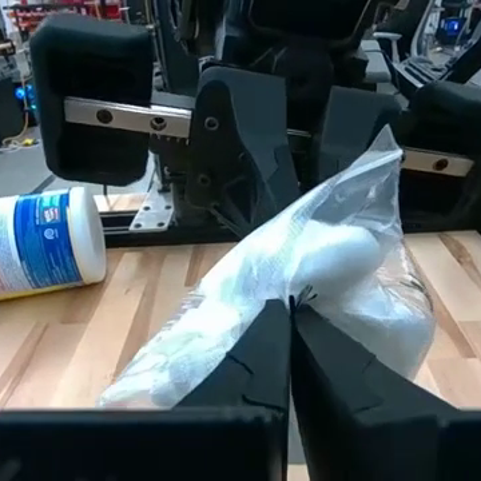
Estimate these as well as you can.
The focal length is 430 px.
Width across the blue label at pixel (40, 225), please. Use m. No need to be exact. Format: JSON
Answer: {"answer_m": 0.05}
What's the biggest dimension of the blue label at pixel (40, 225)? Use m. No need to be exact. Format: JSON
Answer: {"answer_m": 0.09}
